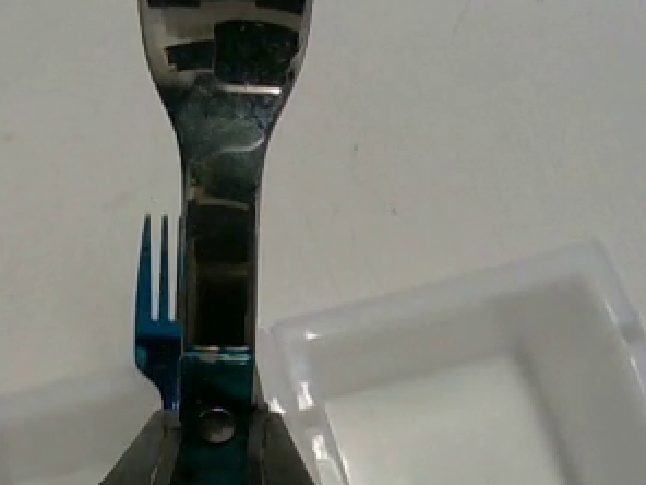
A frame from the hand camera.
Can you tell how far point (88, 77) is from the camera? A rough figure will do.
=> 42cm.
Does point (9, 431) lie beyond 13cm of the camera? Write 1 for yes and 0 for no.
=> 1
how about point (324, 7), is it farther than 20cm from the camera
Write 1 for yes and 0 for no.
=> 1
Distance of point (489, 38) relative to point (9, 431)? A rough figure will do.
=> 30cm.
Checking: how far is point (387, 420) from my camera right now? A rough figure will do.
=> 35cm.
